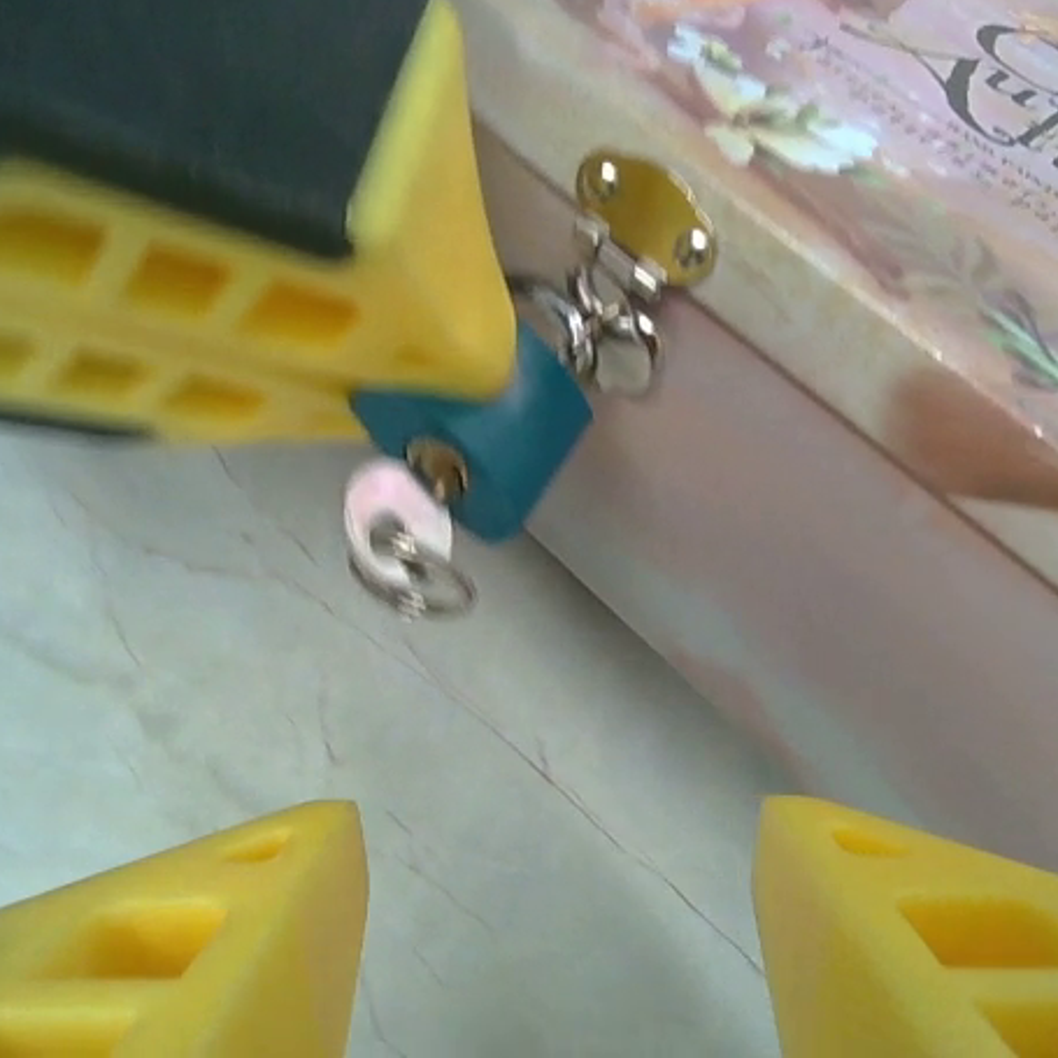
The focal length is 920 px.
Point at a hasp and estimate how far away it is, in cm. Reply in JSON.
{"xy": [645, 208], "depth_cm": 12.1}
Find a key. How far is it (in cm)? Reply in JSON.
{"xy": [387, 524], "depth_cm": 9.8}
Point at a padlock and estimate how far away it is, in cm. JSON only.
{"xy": [496, 442], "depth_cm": 10.4}
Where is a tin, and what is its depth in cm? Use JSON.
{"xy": [931, 291], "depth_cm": 11.5}
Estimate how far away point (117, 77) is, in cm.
6.2
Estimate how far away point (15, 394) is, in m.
0.09
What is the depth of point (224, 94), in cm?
6.9
